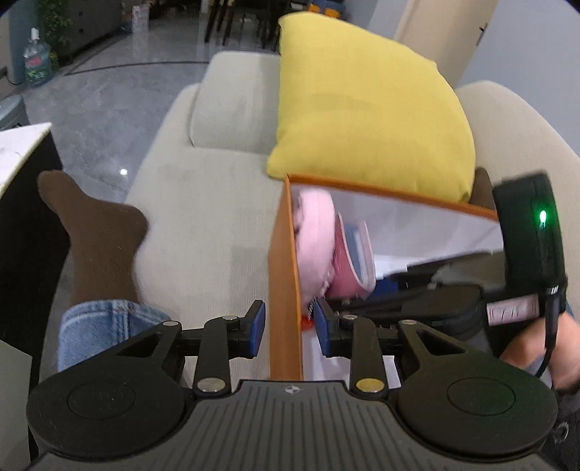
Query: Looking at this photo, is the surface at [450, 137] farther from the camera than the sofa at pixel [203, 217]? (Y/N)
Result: Y
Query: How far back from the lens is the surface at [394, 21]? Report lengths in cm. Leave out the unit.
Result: 121.4
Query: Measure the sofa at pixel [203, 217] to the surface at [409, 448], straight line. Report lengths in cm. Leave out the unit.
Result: 34.4
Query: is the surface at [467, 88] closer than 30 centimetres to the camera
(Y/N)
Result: N
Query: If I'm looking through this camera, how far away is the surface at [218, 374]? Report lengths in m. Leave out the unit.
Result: 0.064
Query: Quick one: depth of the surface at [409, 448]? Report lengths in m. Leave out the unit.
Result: 0.038
